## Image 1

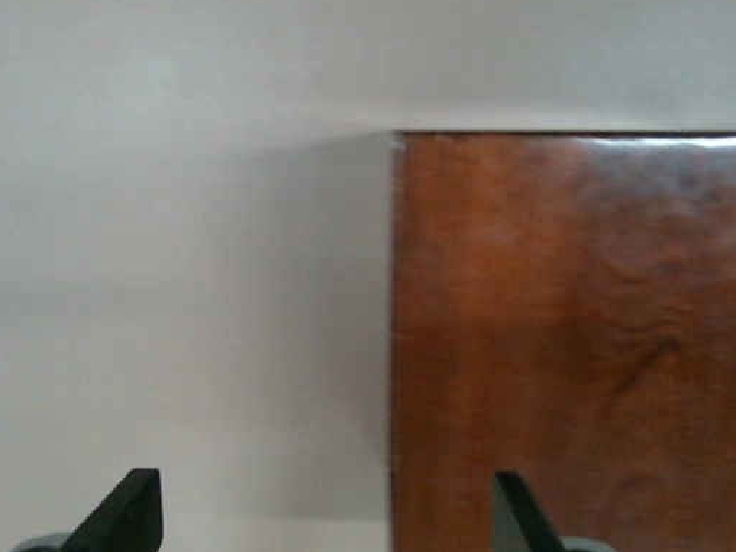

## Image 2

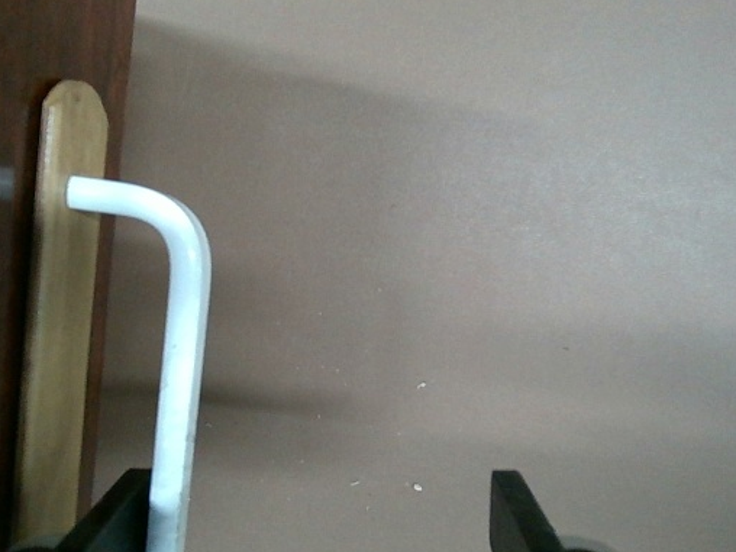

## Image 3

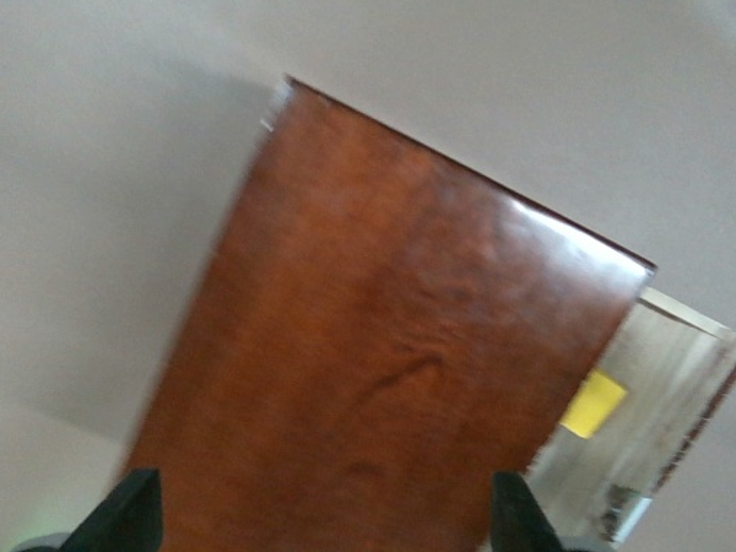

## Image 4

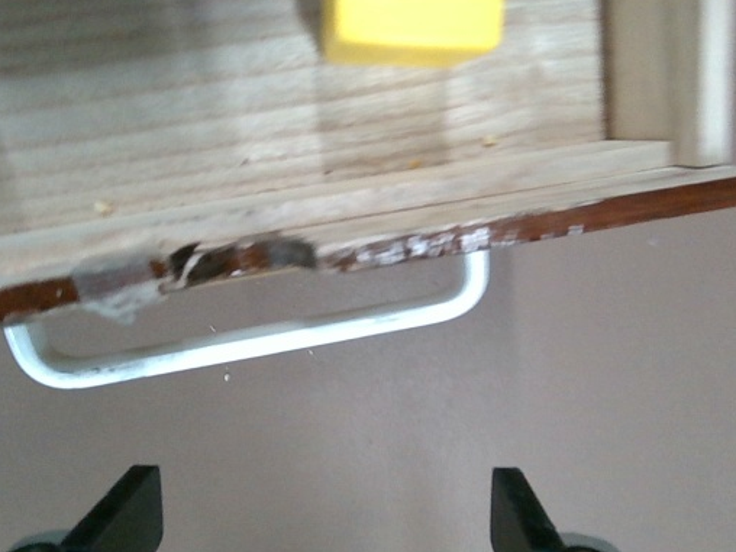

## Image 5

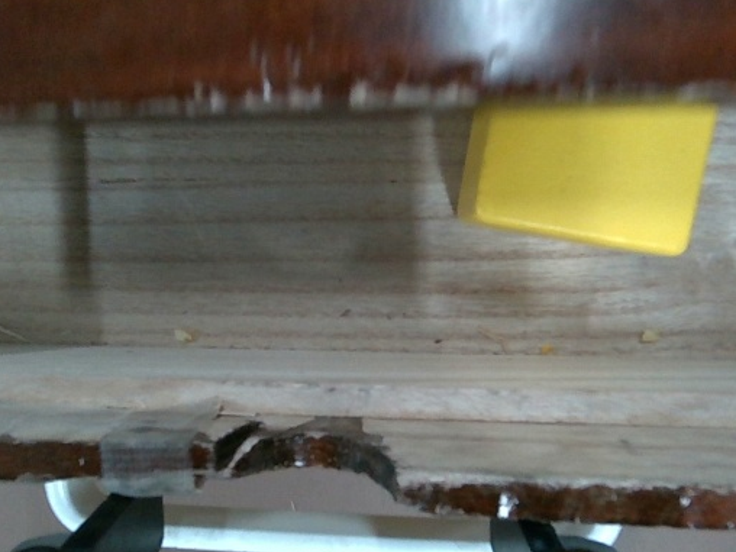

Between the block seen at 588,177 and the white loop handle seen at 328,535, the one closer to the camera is the block.
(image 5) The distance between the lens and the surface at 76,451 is 10.1cm.
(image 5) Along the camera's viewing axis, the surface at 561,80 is 9.2cm out.
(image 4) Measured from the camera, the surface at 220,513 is 37.0cm away.
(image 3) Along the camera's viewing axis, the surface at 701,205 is 57.1cm out.
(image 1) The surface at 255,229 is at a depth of 52.8cm.
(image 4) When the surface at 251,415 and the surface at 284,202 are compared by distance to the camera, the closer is the surface at 284,202.
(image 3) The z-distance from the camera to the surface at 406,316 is 35.6cm.
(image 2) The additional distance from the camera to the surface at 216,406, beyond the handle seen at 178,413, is 15.8cm.
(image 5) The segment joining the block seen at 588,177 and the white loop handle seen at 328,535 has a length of 13.6cm.
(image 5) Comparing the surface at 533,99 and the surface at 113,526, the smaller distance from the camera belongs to the surface at 533,99.
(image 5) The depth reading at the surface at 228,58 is 9.4cm.
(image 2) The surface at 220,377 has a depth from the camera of 28.3cm.
